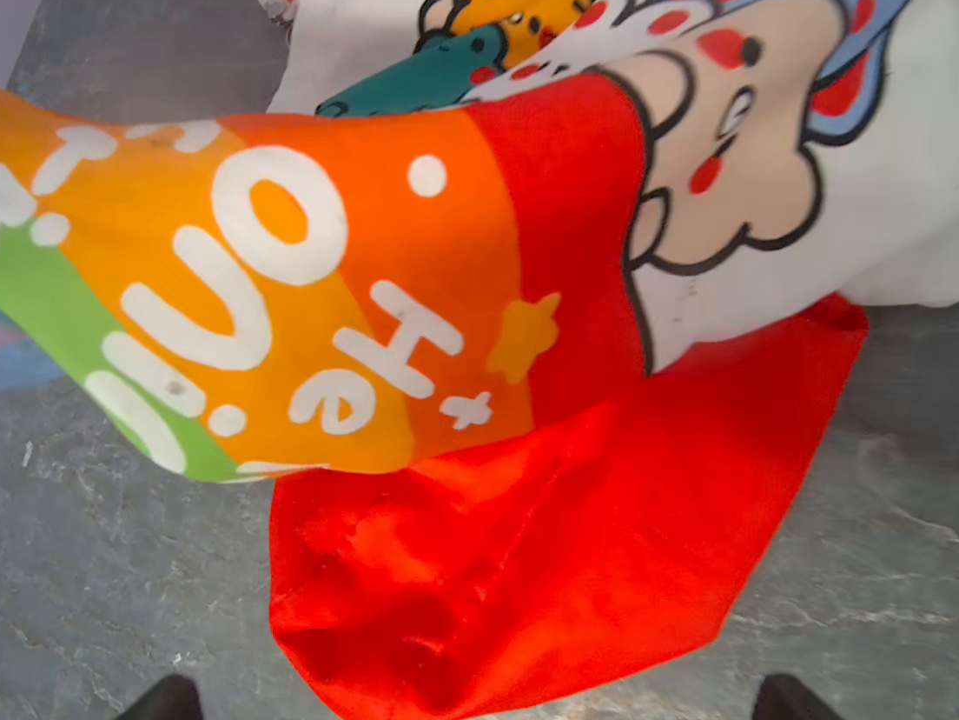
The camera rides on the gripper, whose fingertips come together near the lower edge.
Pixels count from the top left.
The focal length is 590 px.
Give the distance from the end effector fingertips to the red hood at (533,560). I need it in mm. Roughly 124 mm
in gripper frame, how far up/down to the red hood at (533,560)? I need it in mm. Down: 67 mm
